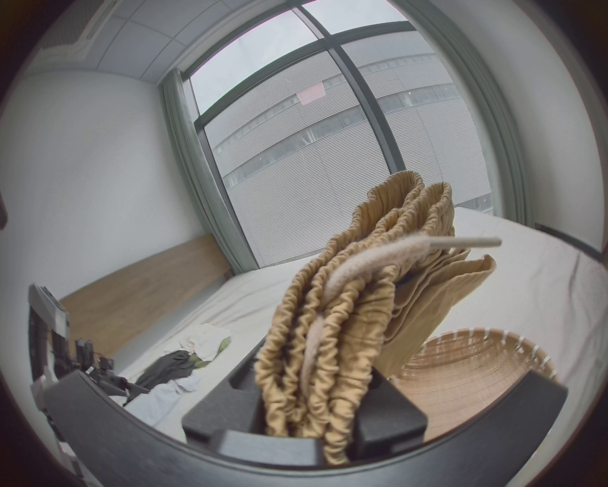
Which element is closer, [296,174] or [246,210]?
[296,174]

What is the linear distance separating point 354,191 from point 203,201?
50.55 inches

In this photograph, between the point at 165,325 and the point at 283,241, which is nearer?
the point at 165,325

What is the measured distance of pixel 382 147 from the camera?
3.169ft

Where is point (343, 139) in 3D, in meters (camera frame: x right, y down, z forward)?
(0.295, -0.774, 1.067)

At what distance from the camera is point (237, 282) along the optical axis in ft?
4.125

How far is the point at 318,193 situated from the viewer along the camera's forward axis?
1233mm

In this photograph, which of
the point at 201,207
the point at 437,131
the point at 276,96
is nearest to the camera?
the point at 437,131

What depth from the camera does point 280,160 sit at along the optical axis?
1233mm

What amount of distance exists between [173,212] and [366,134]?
5.502 feet

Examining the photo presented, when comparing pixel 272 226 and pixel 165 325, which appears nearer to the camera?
pixel 165 325

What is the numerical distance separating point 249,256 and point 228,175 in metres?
0.786

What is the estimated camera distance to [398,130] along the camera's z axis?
2.830 ft

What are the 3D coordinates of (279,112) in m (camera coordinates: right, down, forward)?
(-0.199, -1.077, 1.108)

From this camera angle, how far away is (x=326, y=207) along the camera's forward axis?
1.245 m

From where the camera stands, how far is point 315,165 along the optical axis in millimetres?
1178

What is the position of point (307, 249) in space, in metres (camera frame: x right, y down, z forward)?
(0.029, 0.040, 1.367)

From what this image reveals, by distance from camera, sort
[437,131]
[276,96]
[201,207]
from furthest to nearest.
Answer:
[201,207] → [276,96] → [437,131]

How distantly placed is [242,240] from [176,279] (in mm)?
635

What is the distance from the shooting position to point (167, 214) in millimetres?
1117

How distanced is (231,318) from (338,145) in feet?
4.273

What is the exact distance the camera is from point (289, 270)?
107.5 cm

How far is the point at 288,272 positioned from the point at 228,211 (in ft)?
2.574
